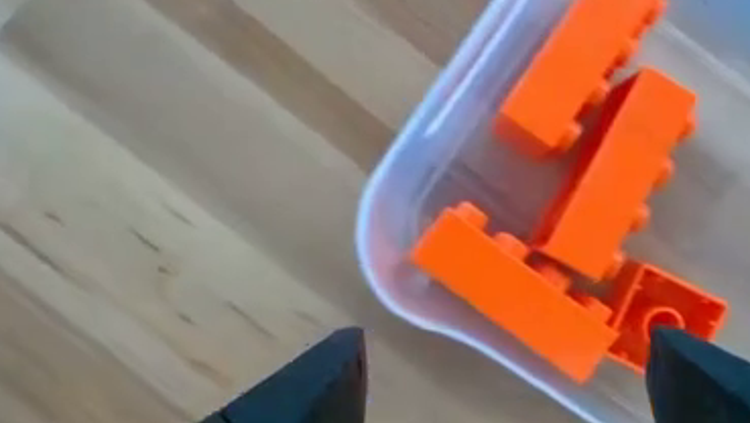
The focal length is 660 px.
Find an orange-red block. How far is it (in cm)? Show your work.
Location: (513, 289)
Edges: (432, 226), (604, 353)
Apparent size = √((604 − 432)² + (353 − 226)²) = 214 px
Physical size ≈ 6.5 cm
Depth = focal length × physical size ÷ apparent size = 660 × 6.5 ÷ 214 = 20.0 cm
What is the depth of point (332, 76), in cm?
22.7
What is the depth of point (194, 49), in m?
0.223
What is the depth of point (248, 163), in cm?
22.5
